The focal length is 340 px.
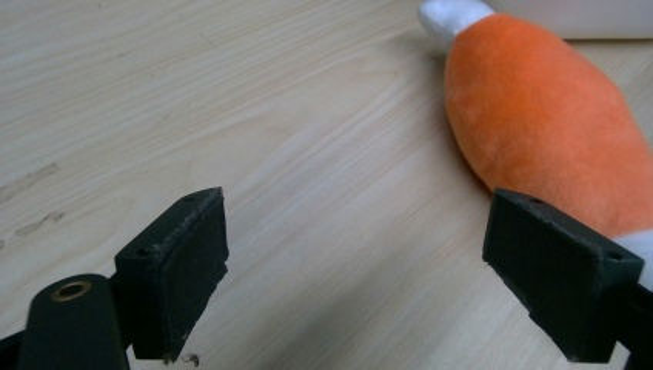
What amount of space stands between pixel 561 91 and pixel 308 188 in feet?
0.39

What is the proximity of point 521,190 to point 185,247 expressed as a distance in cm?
13.2

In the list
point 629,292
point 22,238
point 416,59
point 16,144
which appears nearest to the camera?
point 629,292

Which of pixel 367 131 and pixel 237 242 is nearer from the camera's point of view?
pixel 237 242

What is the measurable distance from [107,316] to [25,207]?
13.9cm

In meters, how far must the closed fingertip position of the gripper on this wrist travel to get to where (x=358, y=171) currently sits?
0.06

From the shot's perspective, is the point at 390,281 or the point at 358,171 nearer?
the point at 390,281

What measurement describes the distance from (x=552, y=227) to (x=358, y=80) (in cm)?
15.2

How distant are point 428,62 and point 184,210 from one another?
7.50 inches

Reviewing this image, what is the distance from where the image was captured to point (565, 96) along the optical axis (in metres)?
0.14

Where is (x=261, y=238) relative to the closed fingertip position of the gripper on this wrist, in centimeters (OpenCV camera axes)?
(-3.9, 1.6, 3.7)

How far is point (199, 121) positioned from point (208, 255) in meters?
0.12

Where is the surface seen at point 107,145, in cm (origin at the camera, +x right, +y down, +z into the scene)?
(-11.1, -2.0, 16.8)

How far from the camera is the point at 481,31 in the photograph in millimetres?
169

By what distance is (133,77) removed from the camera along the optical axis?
0.19m

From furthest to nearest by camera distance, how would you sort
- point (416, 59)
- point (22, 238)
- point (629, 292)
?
point (416, 59) → point (22, 238) → point (629, 292)

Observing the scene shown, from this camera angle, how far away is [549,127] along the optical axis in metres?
0.14

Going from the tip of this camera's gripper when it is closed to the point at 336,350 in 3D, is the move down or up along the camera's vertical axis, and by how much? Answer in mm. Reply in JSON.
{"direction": "down", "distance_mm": 58}

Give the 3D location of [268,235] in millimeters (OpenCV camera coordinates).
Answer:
(-26, 23, 152)

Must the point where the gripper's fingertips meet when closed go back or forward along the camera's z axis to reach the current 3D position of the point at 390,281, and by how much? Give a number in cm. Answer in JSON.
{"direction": "forward", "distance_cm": 3.3}

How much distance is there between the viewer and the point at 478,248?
0.16 m

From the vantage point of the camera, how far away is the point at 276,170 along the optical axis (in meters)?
0.17

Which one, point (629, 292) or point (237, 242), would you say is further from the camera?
point (237, 242)

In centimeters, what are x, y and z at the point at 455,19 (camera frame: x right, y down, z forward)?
(7.1, -9.2, 18.4)

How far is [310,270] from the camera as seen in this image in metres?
0.15

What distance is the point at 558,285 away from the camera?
0.232 ft

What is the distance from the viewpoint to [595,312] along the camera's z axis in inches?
2.48
